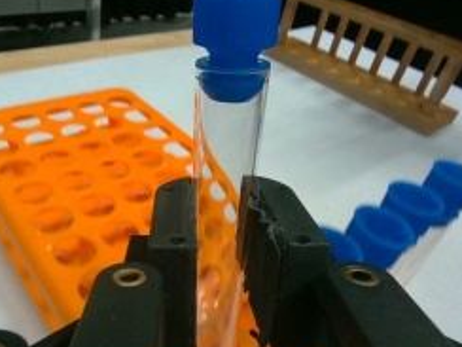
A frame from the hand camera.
- A laser rangefinder at the camera fires one pulse that strikes both the blue cap near <381, 232> and the blue-capped tube near <235, 6>. Does the reflection off the blue cap near <381, 232> come back later?
= yes
- In 'the blue cap near <381, 232> is ___ the camera than the blue-capped tube near <235, 6>', which phrase, farther from or closer to, would make the sentence wrong?
= closer to
- Placing cropped thumbnails of the blue cap near <381, 232> and the blue-capped tube near <235, 6> side by side in their original left-to-right order, which would be at the left end, the blue-capped tube near <235, 6> or the blue cap near <381, 232>?
= the blue-capped tube
- If the blue cap near <381, 232> is nudged a bit to the left in the camera view, does the horizontal gap between it and the blue-capped tube near <235, 6> shrink?
= yes
